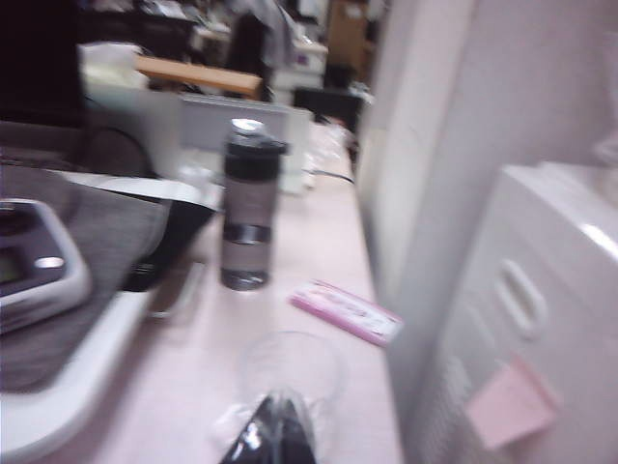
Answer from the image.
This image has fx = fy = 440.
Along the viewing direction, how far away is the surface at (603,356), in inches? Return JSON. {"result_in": 11.8}
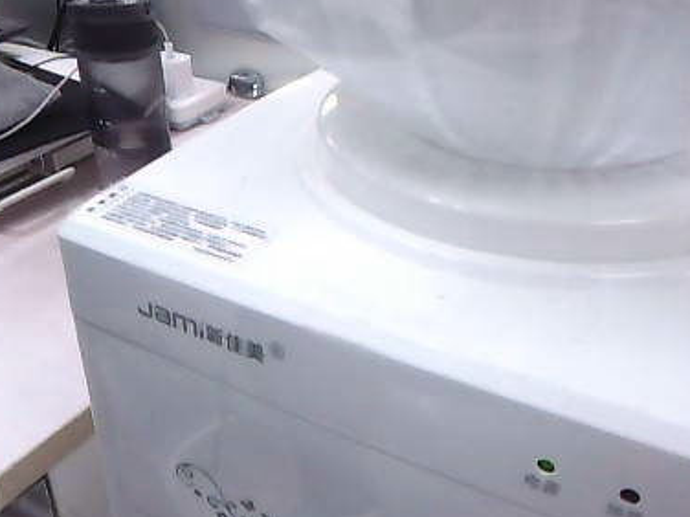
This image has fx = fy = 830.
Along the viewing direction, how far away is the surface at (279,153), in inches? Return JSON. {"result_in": 14.9}
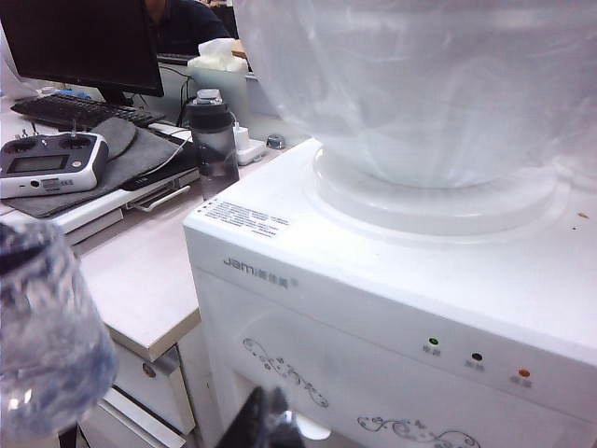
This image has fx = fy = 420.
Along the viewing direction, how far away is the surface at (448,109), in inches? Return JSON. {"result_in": 8.8}
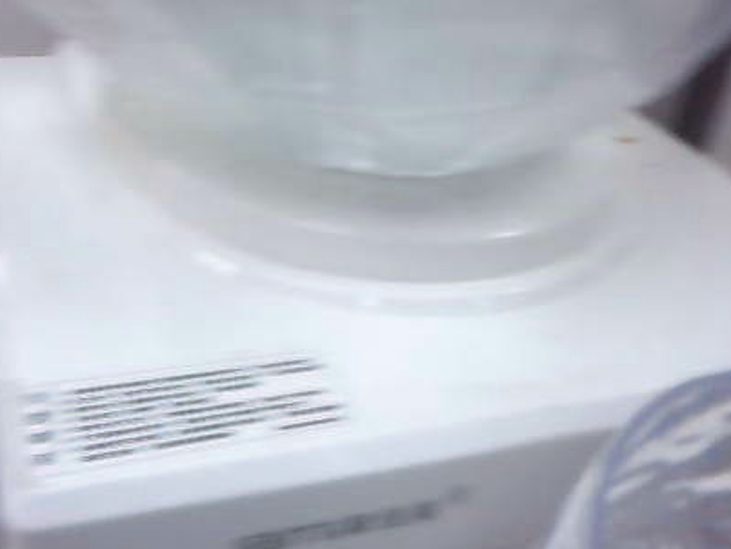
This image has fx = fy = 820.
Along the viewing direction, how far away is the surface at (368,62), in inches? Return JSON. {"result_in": 7.8}
